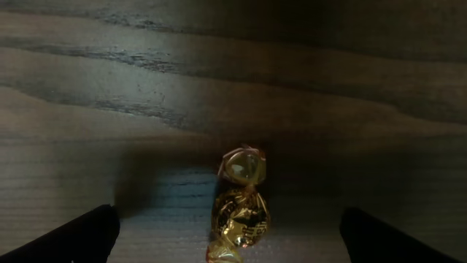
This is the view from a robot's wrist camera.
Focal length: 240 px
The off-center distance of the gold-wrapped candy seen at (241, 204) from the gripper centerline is 0.3 cm to the right.
